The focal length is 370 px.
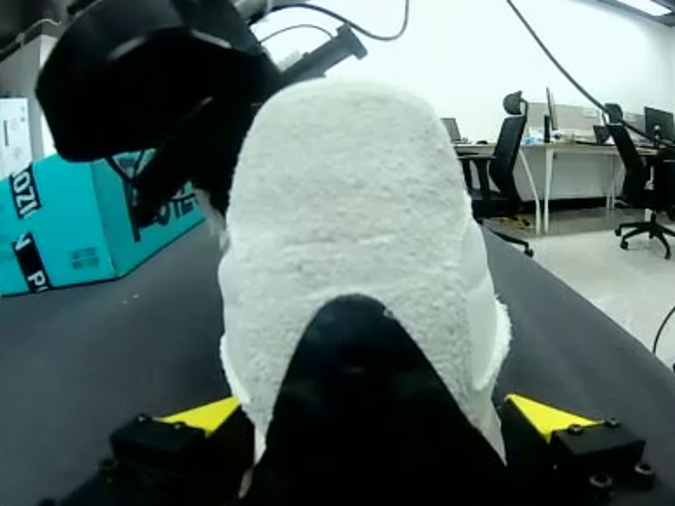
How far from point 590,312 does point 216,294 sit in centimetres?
26.9

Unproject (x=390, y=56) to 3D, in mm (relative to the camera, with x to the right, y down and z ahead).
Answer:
(430, -1751, 2901)

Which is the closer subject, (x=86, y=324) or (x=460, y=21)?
(x=86, y=324)

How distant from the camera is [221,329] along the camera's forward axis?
0.226 m

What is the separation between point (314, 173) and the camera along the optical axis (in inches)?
2.83

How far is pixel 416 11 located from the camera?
9.033 ft

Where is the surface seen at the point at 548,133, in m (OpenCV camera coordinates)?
(1.729, -1.036, 2.578)

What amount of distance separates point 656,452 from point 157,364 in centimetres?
25.0

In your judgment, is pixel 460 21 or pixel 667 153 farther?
pixel 460 21

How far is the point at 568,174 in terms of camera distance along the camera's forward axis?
315.4 cm

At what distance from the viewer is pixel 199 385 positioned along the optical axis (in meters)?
0.170

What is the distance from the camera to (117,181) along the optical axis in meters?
0.369

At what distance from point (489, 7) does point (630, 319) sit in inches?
117.46

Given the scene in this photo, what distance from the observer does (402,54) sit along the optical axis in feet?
9.482

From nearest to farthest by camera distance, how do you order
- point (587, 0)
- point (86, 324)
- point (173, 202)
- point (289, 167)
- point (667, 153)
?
point (289, 167) < point (86, 324) < point (173, 202) < point (667, 153) < point (587, 0)

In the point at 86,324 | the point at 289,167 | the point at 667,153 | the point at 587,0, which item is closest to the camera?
the point at 289,167

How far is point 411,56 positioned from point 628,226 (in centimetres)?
236.6

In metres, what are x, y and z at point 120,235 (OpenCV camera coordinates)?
(-0.252, -0.023, 0.372)

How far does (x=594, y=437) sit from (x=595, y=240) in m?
3.070

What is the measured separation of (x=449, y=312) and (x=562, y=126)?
12.403 ft

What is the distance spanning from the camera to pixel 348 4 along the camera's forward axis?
277.2 centimetres

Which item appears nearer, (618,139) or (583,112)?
(618,139)

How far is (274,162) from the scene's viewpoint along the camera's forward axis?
0.073 metres
